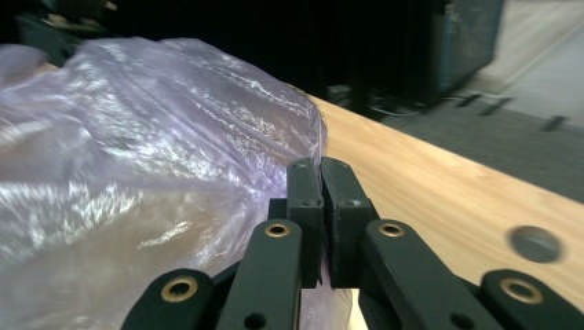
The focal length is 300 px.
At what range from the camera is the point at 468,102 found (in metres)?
1.602

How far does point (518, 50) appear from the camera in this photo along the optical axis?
74.70 inches

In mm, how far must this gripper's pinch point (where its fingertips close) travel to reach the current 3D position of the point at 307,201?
33

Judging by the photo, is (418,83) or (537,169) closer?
(537,169)

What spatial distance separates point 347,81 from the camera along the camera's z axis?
5.584 ft

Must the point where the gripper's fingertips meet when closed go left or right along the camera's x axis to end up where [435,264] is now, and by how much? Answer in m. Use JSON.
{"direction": "right", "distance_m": 0.020}

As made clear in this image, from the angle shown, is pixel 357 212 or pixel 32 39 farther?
pixel 32 39

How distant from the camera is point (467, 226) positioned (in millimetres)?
365

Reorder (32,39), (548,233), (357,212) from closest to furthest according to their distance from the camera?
(357,212) → (32,39) → (548,233)

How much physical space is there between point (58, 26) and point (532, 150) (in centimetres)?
157.6

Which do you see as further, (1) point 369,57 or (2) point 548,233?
(1) point 369,57

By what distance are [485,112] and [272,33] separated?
1.136 meters

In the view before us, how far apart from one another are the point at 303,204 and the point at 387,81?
1.637 m

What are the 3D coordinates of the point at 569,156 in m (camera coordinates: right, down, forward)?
(1.115, -0.035, 1.191)

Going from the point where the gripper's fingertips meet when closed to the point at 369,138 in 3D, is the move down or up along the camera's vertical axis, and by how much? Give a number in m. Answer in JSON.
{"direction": "up", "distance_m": 0.055}

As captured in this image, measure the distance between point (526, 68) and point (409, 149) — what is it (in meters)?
1.788

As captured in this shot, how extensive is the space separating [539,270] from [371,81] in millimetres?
1455

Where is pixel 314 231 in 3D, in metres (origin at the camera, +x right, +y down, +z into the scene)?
(0.006, 0.018, 0.079)

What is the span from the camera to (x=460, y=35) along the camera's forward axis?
1.507 m

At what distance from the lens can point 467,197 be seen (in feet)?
1.302

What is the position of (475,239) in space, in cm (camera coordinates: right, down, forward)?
(21.7, 8.9, 34.9)

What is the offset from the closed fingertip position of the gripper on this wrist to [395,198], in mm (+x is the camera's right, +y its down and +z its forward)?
(140, 42, 313)

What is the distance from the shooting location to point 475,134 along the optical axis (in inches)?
55.51

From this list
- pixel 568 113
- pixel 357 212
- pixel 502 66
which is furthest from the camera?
pixel 502 66

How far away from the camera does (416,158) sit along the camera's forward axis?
476 mm

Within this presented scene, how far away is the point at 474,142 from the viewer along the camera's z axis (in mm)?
1372

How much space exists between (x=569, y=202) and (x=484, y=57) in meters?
1.706
